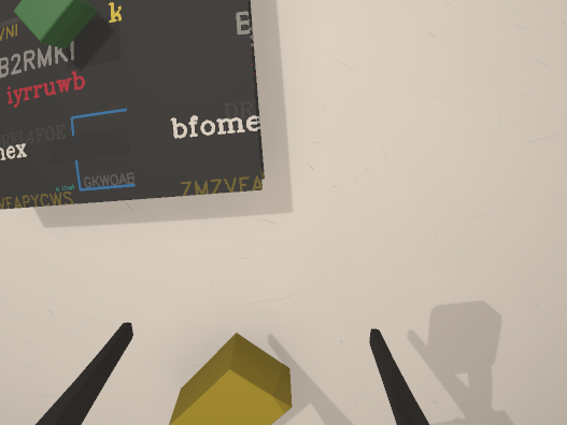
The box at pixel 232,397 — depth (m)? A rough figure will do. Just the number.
0.20
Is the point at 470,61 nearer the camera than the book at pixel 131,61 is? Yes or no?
No.
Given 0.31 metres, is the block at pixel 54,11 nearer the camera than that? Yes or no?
Yes.
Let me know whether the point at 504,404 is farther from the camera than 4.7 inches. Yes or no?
Yes.
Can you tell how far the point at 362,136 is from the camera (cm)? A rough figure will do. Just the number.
21
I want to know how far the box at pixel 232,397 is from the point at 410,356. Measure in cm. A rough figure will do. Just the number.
12
